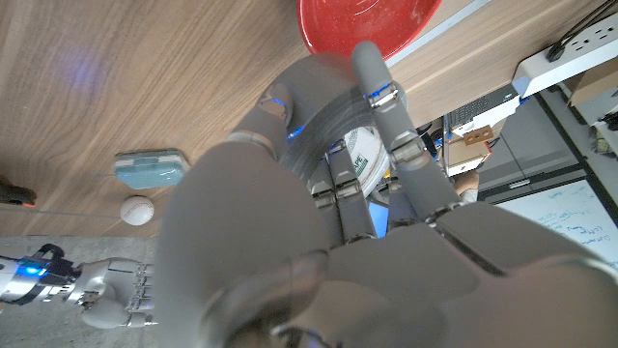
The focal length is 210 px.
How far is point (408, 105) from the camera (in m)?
0.488
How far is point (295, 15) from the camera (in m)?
0.270
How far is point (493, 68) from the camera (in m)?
0.436
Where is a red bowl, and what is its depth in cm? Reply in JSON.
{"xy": [367, 22], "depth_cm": 27.8}
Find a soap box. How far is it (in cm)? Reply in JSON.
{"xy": [153, 166], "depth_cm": 42.1}
